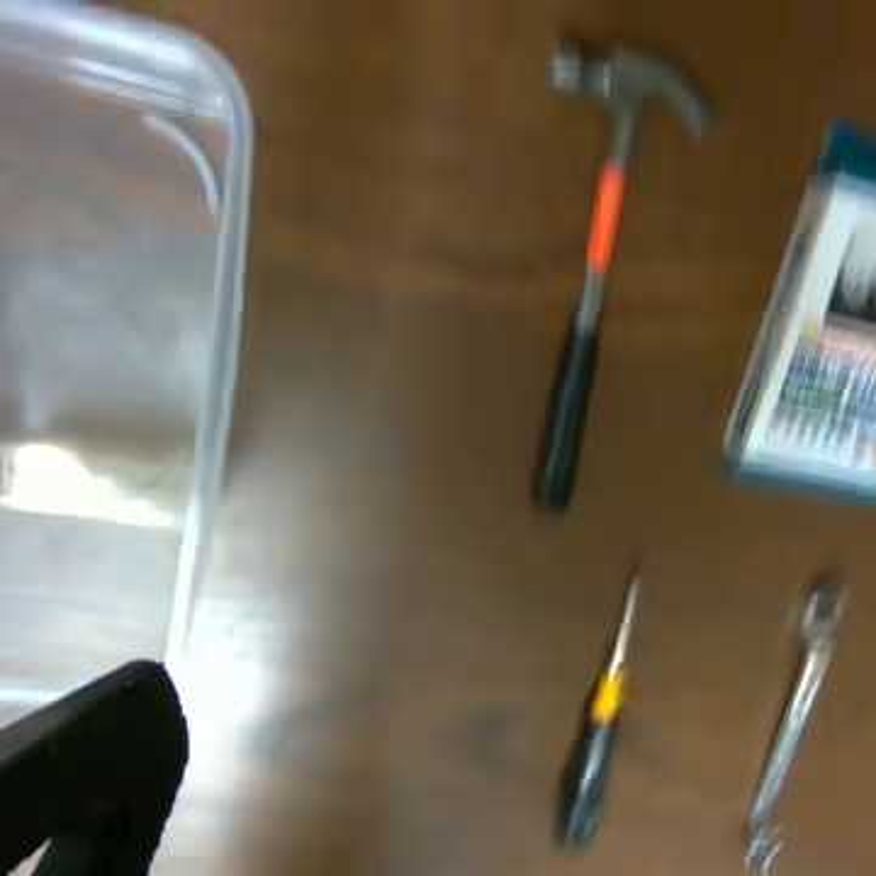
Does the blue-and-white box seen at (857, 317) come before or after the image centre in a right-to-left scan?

before

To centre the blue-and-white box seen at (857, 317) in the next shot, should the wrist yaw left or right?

right

